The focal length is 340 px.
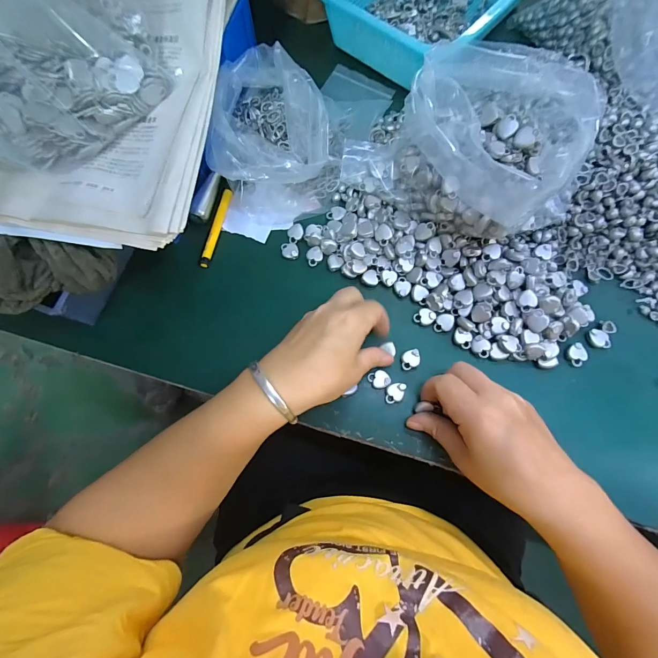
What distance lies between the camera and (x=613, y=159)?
0.32m

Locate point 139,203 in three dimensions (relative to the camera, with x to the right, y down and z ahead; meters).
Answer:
(-0.145, -0.095, 0.258)

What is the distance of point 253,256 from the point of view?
349 mm

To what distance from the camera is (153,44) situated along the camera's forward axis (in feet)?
0.91

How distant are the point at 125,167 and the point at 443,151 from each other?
0.27m

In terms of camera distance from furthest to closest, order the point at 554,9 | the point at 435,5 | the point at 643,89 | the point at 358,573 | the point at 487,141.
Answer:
the point at 435,5 > the point at 554,9 > the point at 643,89 > the point at 487,141 > the point at 358,573

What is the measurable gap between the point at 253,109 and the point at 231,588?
41.2 cm

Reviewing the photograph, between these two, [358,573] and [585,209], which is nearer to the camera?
[358,573]

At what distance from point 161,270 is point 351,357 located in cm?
22.8

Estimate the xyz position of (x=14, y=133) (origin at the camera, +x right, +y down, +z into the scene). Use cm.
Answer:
(-23.4, -14.5, 25.2)

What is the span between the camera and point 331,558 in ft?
0.69

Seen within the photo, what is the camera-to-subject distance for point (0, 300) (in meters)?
0.27

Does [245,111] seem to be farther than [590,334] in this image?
Yes

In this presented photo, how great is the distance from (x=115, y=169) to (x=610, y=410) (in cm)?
47.2

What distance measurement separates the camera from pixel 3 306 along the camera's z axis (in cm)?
27.5

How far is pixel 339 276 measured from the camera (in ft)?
1.12

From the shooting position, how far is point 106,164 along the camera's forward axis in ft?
0.90

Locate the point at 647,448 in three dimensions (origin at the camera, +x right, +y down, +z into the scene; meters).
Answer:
(0.277, 0.104, 0.295)

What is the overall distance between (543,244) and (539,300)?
2.70 inches

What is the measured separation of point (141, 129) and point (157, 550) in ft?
1.05

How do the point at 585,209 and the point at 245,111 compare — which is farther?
the point at 245,111

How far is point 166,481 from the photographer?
22.9 cm

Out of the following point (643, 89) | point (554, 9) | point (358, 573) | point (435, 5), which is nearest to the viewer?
point (358, 573)
